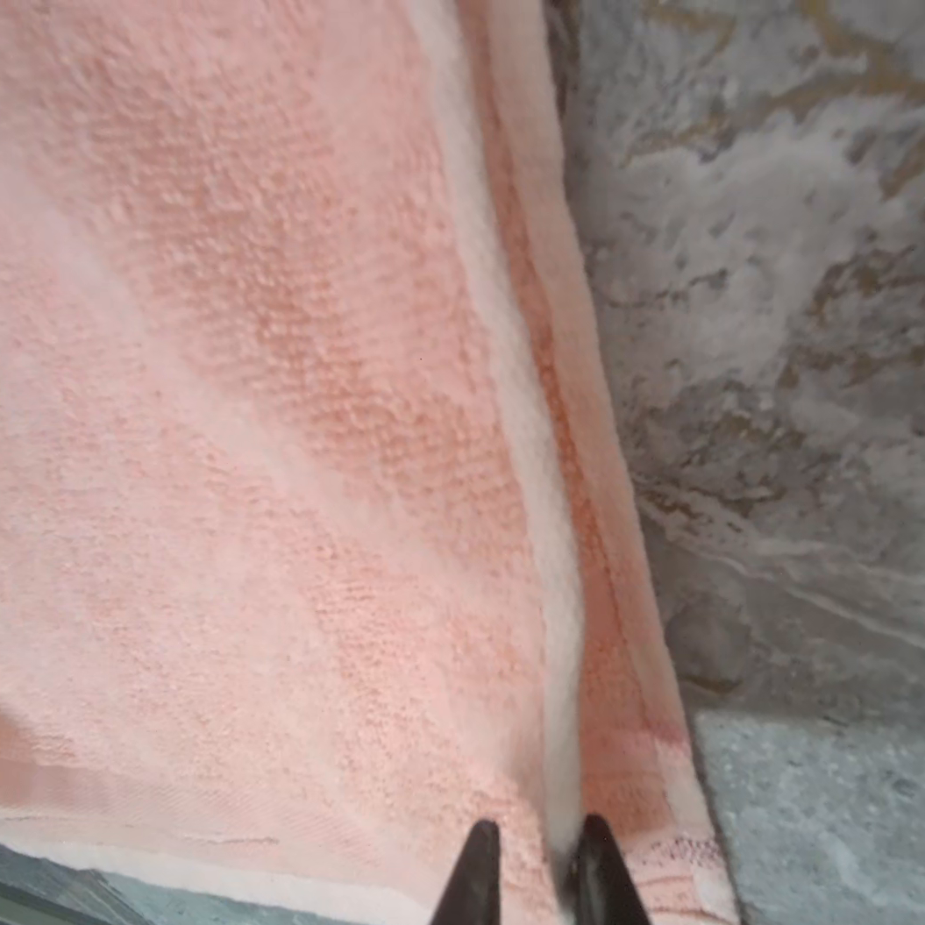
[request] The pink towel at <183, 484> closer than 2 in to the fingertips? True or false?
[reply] False.
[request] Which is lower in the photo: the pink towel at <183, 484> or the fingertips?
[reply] The fingertips.
